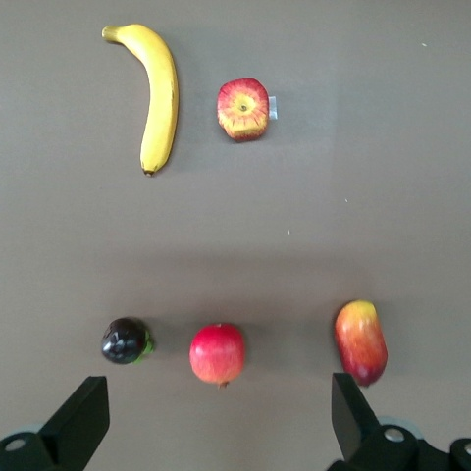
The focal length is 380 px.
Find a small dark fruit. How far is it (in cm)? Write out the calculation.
Pixel: (126, 340)
Edge pixels: (101, 352), (149, 329)
Apparent size = √((149 − 101)² + (352 − 329)²) = 53 px
Real size ≈ 7.0 cm
Distance from the camera = focal length × real size ÷ apparent size = 380 × 7.0 ÷ 53 = 50.2 cm
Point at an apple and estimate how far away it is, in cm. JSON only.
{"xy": [243, 108], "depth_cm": 44.8}
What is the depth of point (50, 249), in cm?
54.2
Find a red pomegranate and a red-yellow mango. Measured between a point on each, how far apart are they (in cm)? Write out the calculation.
Red pomegranate: at (217, 353), depth ≈ 49.7 cm
Red-yellow mango: at (361, 341), depth ≈ 50.3 cm
Difference in the image plane ≈ 19.1 cm
Depth difference = 50.3 − 49.7 = 0.6 cm
Total distance = √(difference in the image plane² + depth difference²) = √(19.1² + 0.6²) = 19.1 cm
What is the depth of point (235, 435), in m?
0.585
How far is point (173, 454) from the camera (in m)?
0.595
